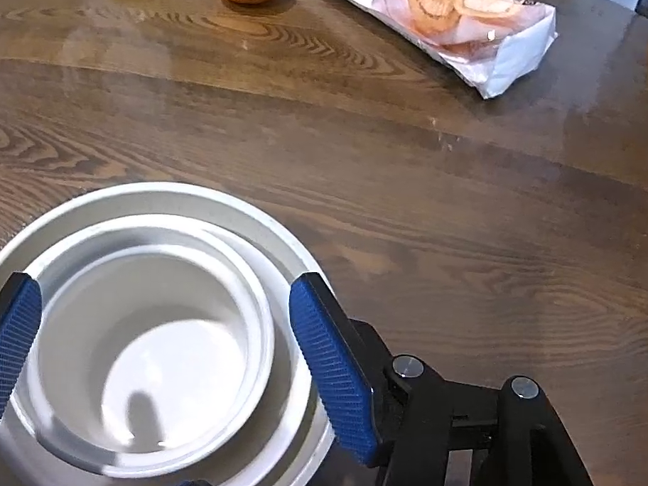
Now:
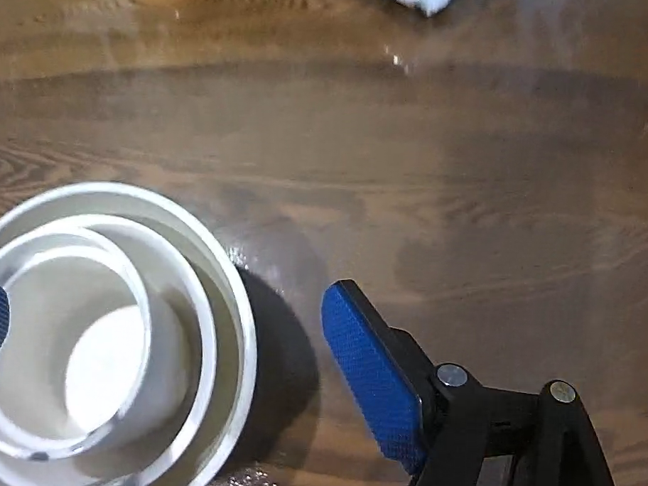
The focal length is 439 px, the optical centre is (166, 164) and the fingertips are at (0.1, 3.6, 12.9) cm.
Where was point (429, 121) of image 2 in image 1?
[477, 194]
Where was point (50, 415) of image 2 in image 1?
[87, 420]
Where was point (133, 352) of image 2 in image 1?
[186, 370]
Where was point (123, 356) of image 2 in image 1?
[173, 372]
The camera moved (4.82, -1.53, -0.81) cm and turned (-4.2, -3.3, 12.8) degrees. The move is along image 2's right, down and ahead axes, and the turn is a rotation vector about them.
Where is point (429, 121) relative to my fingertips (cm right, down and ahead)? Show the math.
Same point in image 1: (477, 194)
Lens distortion: too large to triangulate
Estimated depth ≈ 20.2 cm
Right of the camera ≈ 13.9 cm
Down from the camera ≈ -2.3 cm
From the fingertips = (right, down, depth) - fingertips = (13.9, -2.3, 20.2) - (0.1, 3.6, 12.9) = (13.8, -5.9, 7.3) cm
Is that point where the fingertips would close? no
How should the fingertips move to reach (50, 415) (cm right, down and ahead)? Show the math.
Same point in image 1: (87, 420)
Lens distortion: too large to triangulate
Estimated depth ≈ 15.8 cm
Right of the camera ≈ -4.9 cm
Down from the camera ≈ 10.5 cm
From the fingertips = (right, down, depth) - fingertips = (-4.9, 10.5, 15.8) - (0.1, 3.6, 12.9) = (-5.0, 6.9, 2.9) cm
Is that point where the fingertips would close? no
